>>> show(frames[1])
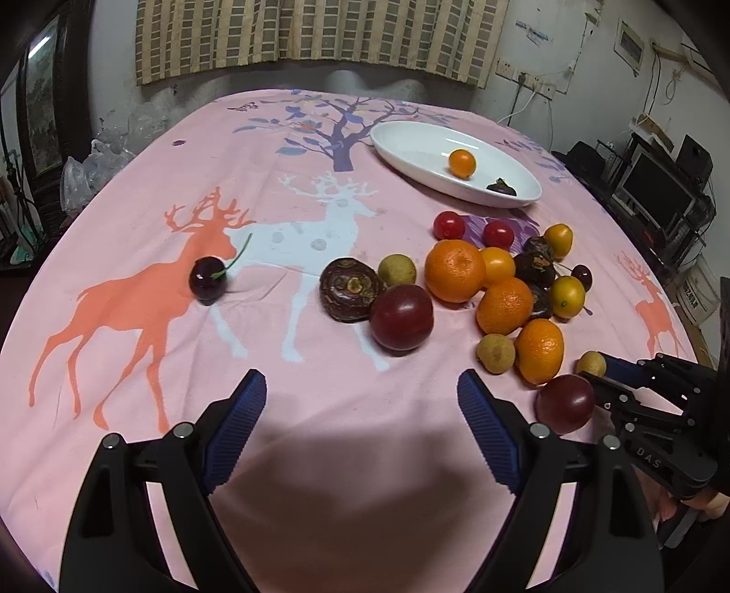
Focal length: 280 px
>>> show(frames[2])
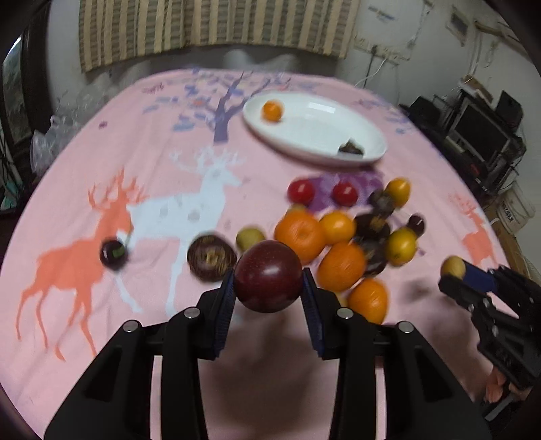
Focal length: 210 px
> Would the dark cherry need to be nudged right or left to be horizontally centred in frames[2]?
right
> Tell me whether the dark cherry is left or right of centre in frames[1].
left
